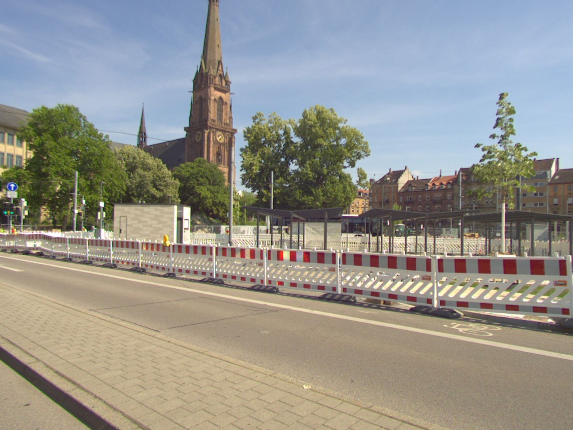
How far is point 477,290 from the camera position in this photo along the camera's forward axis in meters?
11.2

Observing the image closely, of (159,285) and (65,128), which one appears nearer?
(159,285)

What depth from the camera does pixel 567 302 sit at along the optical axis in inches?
352

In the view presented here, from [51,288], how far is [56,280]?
1.97 metres

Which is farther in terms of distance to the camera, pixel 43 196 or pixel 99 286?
pixel 43 196

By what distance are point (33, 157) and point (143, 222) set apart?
5460cm

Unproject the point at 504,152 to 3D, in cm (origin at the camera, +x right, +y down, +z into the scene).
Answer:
(712, -199, 1316)

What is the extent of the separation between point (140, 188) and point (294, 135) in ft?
97.2

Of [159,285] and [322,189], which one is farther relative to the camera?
[322,189]

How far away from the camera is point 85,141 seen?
209ft

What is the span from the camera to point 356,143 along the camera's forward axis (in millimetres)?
60189

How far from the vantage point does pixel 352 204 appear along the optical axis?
209 ft

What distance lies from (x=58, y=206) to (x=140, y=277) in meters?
69.6

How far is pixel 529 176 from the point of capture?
11.9 meters

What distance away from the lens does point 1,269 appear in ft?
46.9

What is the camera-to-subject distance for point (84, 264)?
56.4 feet

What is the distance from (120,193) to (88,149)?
11744 millimetres

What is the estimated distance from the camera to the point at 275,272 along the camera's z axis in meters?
14.6

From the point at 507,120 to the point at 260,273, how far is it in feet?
30.8

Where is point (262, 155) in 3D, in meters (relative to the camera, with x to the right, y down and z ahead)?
(-3.81, -9.08, 63.44)

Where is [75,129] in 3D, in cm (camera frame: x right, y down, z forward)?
(-3360, -1323, 6395)

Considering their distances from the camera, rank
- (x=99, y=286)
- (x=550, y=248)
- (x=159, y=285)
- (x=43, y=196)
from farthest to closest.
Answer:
(x=43, y=196), (x=550, y=248), (x=159, y=285), (x=99, y=286)

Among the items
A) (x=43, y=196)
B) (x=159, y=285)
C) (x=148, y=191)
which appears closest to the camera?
(x=159, y=285)
